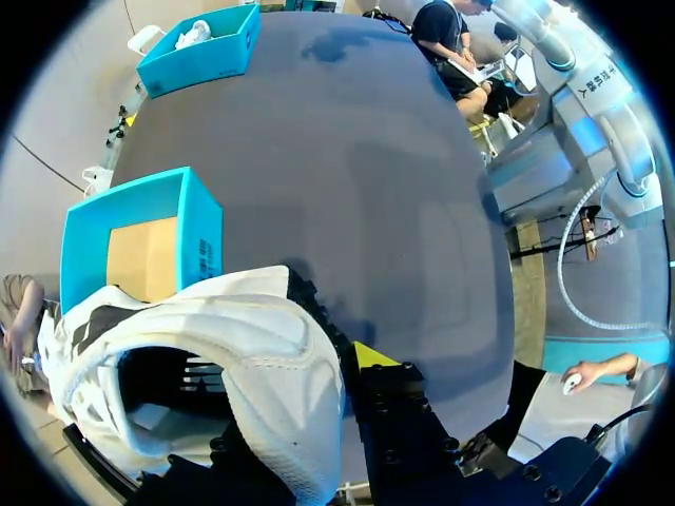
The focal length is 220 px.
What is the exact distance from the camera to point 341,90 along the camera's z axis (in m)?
0.44

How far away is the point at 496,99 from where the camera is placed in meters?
1.44

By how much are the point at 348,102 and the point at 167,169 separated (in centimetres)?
43.0

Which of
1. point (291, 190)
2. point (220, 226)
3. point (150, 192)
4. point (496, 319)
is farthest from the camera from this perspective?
point (496, 319)

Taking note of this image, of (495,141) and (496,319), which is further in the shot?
(495,141)

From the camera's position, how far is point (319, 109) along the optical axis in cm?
41.5

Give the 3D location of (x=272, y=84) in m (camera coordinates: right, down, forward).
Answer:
(-0.155, -0.424, 0.409)

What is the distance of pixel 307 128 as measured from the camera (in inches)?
15.79

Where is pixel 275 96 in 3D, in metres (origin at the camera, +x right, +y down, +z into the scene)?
(-0.139, -0.373, 0.404)

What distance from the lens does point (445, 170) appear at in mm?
449

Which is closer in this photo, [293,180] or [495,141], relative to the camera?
[293,180]

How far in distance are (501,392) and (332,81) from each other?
0.93 metres

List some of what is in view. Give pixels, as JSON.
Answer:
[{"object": "shoe", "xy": [212, 359]}]

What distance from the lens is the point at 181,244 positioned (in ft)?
0.65

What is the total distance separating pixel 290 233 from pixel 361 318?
183 mm

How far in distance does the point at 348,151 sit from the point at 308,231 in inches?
7.33

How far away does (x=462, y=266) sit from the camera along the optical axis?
1.360 feet

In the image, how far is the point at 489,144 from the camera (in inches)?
51.67
